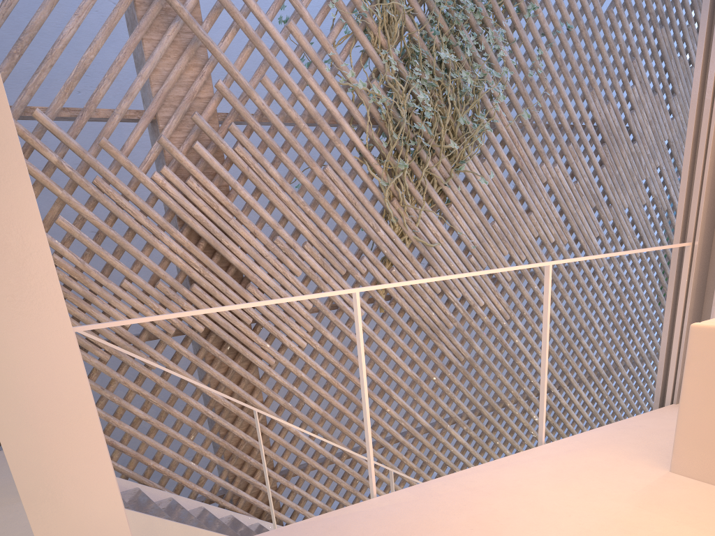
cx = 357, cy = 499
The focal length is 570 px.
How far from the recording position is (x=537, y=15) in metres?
2.90

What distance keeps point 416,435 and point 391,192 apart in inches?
48.6

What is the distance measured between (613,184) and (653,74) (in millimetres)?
669

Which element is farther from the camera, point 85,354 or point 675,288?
point 85,354

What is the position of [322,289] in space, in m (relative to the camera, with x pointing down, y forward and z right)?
(-0.98, 2.68, -0.16)

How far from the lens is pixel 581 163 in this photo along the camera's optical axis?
11.3 feet

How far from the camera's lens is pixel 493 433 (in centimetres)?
374

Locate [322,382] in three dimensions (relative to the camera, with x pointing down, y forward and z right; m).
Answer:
(-0.90, 4.45, -0.27)

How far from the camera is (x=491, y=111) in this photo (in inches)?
115

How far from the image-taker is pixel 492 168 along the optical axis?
3.06 metres

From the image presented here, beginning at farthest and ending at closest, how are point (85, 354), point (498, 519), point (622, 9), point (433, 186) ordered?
1. point (622, 9)
2. point (433, 186)
3. point (85, 354)
4. point (498, 519)

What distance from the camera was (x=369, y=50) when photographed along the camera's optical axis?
8.12ft

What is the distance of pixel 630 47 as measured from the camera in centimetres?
339

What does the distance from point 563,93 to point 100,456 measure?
3.46 meters

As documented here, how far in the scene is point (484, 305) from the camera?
3.37m

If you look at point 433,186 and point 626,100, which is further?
point 626,100

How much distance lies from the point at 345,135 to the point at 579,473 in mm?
3541

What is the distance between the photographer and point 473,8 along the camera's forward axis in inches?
102

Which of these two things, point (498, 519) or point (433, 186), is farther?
point (433, 186)

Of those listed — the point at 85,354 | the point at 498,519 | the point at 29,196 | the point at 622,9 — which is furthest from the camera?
the point at 622,9

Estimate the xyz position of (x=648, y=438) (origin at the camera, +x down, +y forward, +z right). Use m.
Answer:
(-0.17, 1.61, 0.82)

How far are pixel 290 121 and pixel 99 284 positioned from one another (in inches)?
43.3

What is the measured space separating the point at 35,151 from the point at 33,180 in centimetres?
15
